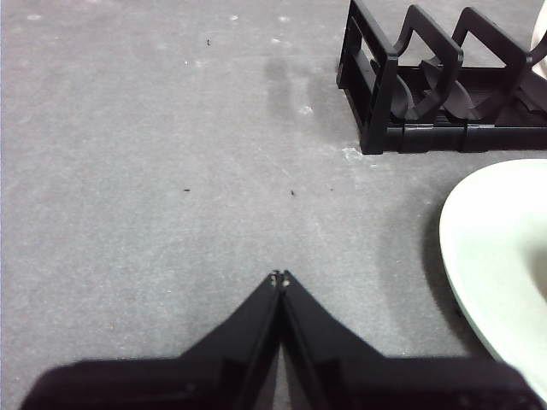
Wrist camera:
Measured in 3D, the distance from the spot at pixel column 500, row 336 to the spot at pixel column 468, row 188 is 9.2 centimeters.
The spot at pixel column 31, row 141 has a depth from the camera of 29.7 centimeters.
Going straight from the spot at pixel column 31, row 141 to the spot at pixel column 420, row 153 covers 30.3 centimeters.
The range from the camera to the spot at pixel column 420, row 153 is 31.4 centimeters.
The spot at pixel column 364, row 348 appears at a camera distance of 8.3 centimeters.
